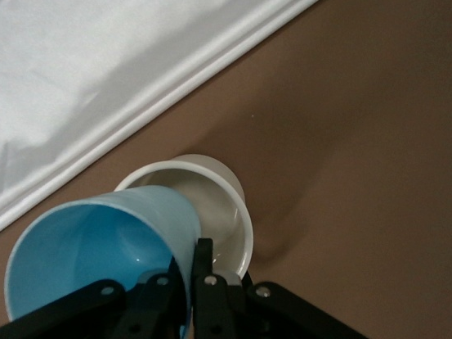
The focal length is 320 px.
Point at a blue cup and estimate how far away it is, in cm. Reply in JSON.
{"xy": [118, 236], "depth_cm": 19.4}
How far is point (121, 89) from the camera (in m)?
0.27
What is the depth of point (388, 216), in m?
0.26
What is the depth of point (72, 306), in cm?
10.1
